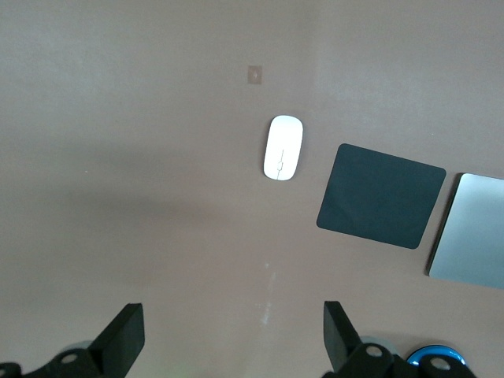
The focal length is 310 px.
Q: How long is the mouse, measured along its longest visible side? [inches]
A: 4.4 inches
Q: How wide must the gripper open to fit around the mouse? [inches]
A: 2.2 inches
Q: Tell me the distance from the viewpoint to the mouse. [inches]
A: 20.9 inches
